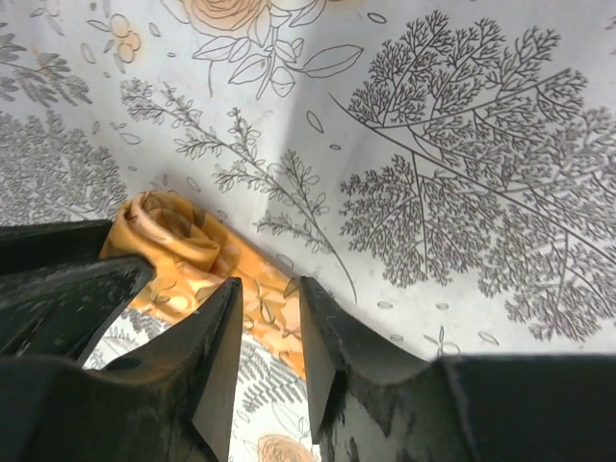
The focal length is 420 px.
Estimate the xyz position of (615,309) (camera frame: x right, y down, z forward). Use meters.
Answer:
(0.095, 0.024, 0.137)

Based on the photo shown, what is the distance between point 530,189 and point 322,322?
0.079 metres

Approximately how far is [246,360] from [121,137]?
124mm

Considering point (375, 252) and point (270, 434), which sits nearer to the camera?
point (375, 252)

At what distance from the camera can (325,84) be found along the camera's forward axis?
14.0cm

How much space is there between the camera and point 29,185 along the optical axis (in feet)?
0.717

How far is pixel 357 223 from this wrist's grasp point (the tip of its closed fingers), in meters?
0.040

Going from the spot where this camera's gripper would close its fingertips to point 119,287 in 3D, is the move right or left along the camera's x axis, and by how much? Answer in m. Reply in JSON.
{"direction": "left", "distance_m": 0.057}

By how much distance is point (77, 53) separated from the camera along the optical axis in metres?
0.172

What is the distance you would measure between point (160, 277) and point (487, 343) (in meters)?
0.127

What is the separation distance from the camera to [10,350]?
0.424ft

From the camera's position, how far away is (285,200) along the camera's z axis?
0.164m

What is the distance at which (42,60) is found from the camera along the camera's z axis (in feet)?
0.591

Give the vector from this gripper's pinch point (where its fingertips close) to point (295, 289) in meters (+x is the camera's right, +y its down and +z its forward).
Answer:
(0.008, 0.004, 0.026)

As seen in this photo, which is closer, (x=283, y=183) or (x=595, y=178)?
(x=595, y=178)

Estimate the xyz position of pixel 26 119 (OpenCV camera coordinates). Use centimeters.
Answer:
(-14.3, -5.7, 20.0)

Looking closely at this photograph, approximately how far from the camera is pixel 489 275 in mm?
147

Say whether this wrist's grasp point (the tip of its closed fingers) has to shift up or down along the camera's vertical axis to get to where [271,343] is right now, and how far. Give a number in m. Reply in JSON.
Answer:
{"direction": "down", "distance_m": 0.031}

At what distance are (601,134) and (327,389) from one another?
10.4cm

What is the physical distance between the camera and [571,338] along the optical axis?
145mm

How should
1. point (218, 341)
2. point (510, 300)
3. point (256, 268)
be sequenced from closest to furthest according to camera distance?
point (218, 341), point (510, 300), point (256, 268)

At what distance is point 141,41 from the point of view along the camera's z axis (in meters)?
0.159

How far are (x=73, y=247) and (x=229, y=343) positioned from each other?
0.095 m

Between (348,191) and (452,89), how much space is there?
0.047 metres

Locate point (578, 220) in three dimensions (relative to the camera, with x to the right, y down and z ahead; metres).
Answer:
(0.080, -0.003, 0.130)

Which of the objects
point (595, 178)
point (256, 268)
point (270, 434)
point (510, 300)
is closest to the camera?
point (595, 178)

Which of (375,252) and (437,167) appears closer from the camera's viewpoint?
(437,167)
